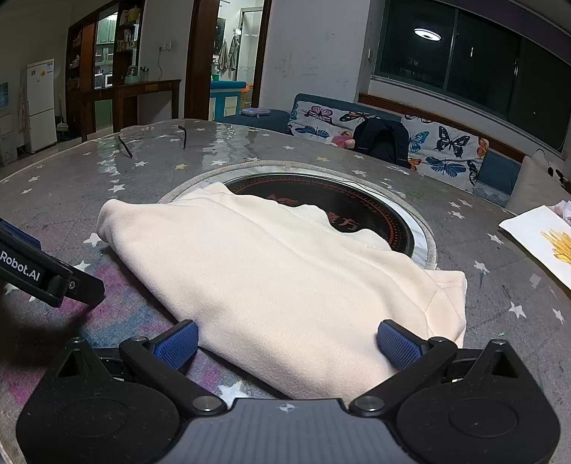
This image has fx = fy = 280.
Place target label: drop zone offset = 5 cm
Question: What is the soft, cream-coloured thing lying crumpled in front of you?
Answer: It is a piece of cream-coloured cloth.

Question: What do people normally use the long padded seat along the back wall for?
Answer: It is normally used for sitting or lounging on.

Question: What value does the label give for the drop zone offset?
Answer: 5 cm

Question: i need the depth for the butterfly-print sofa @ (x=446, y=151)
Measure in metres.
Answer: Approx. 1.49 meters

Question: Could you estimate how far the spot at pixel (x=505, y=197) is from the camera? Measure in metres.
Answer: Approx. 1.44 meters

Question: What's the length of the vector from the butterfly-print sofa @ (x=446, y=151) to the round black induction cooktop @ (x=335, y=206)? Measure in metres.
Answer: Approx. 1.56 meters

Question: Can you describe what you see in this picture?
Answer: A crumpled cream cloth lies partly over a round black disc on a grey star-patterned table, with black gripper parts with blue tips in front and a sofa with butterfly-print cushions behind.

